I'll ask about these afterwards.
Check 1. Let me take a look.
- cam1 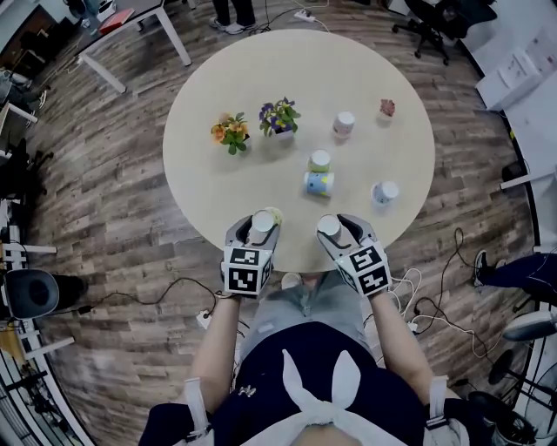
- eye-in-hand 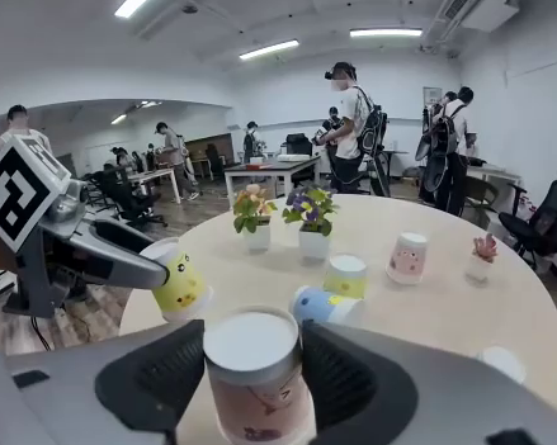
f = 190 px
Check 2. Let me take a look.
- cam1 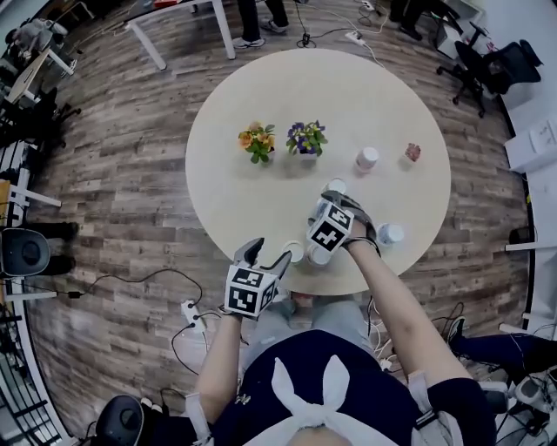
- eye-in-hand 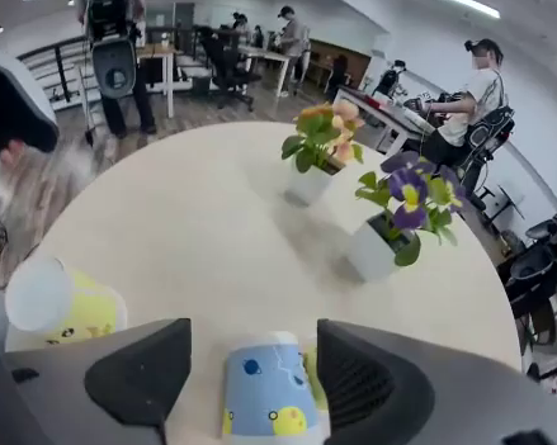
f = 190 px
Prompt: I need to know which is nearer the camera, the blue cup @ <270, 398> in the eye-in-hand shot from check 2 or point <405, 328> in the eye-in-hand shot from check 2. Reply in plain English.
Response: Of the blue cup @ <270, 398> in the eye-in-hand shot from check 2 and point <405, 328> in the eye-in-hand shot from check 2, the one in front from the camera's view is the blue cup @ <270, 398> in the eye-in-hand shot from check 2.

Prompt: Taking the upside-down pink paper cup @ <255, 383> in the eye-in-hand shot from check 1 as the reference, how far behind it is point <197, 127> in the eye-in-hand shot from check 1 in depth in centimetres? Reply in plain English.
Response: Relative to the camera, point <197, 127> in the eye-in-hand shot from check 1 is deeper than the upside-down pink paper cup @ <255, 383> in the eye-in-hand shot from check 1 by 503cm.

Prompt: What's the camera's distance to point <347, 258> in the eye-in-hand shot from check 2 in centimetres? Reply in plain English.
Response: Measured from the camera, point <347, 258> in the eye-in-hand shot from check 2 is 26cm away.

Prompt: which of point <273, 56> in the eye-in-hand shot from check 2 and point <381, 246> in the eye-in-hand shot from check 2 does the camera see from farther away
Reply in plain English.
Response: Of point <273, 56> in the eye-in-hand shot from check 2 and point <381, 246> in the eye-in-hand shot from check 2, the one sitting further away is point <273, 56> in the eye-in-hand shot from check 2.

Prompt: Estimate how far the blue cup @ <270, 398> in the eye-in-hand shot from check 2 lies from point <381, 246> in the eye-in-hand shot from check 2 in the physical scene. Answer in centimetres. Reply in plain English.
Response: The Euclidean distance from point <381, 246> in the eye-in-hand shot from check 2 to the blue cup @ <270, 398> in the eye-in-hand shot from check 2 measures 18cm.

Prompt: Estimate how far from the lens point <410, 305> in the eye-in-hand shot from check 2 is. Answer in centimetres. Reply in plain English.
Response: Seen from the camera, point <410, 305> in the eye-in-hand shot from check 2 lies at a depth of 24cm.

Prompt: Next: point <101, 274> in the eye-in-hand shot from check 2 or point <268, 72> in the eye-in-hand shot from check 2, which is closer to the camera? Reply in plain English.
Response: In the comparison between point <101, 274> in the eye-in-hand shot from check 2 and point <268, 72> in the eye-in-hand shot from check 2, the closer to the camera is point <101, 274> in the eye-in-hand shot from check 2.

